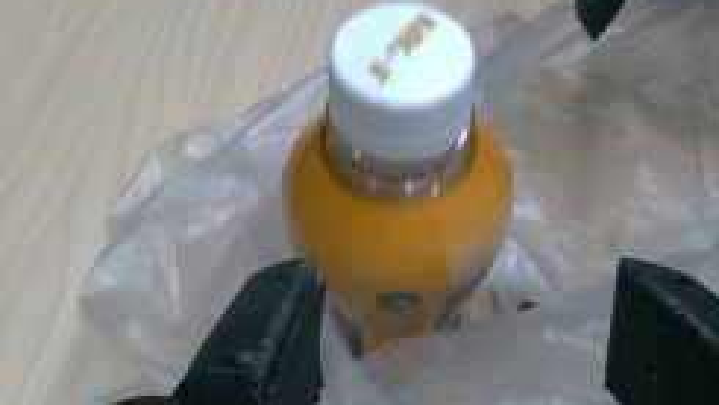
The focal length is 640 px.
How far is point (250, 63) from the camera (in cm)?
34.7
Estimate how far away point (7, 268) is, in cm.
28.2
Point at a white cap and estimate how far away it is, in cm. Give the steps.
Pixel: (403, 51)
Opposite edges: (402, 1), (402, 159)
Apparent size = 159 - 1 = 158 px
Real size ≈ 3.2 cm
Distance from the camera = focal length · real size / apparent size = 640 · 3.2 / 158 = 13.0 cm
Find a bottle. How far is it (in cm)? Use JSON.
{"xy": [394, 183], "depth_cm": 13.7}
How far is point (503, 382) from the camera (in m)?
0.164
